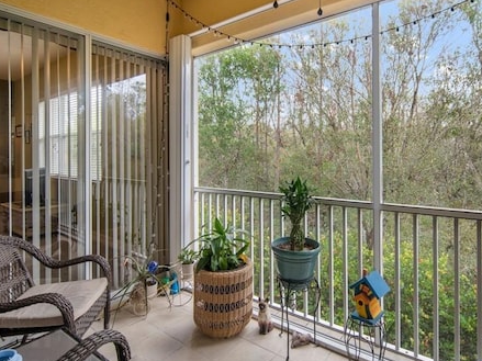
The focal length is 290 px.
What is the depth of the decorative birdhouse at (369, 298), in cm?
170.4
